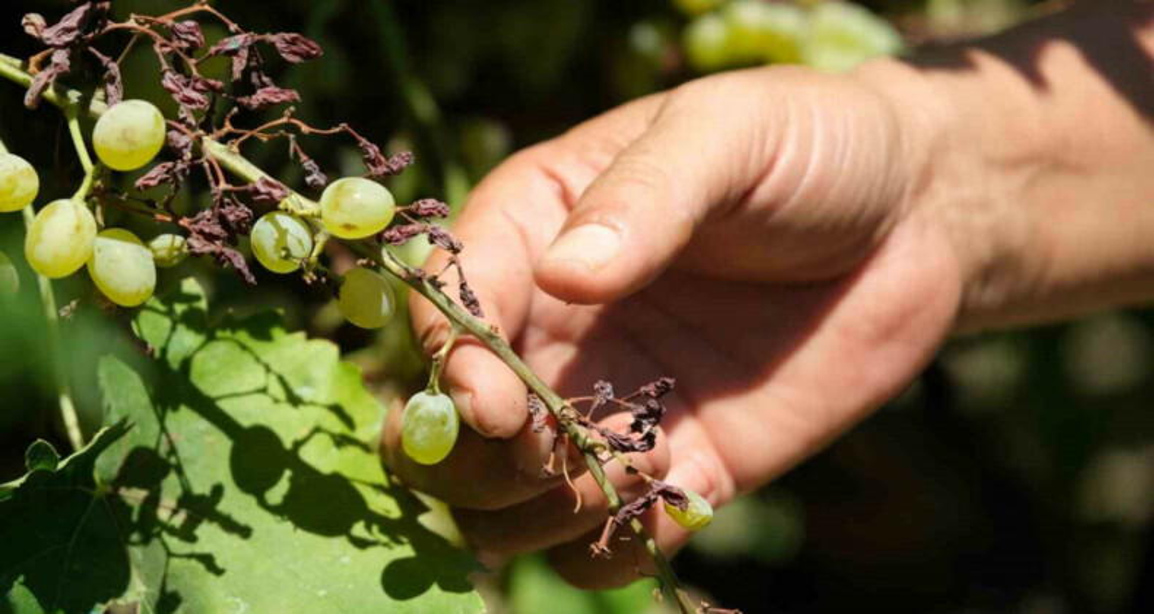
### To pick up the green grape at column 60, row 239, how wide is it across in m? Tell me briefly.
It's about 0.015m across.

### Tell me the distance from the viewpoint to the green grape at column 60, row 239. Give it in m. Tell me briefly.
I'd estimate 0.419m.

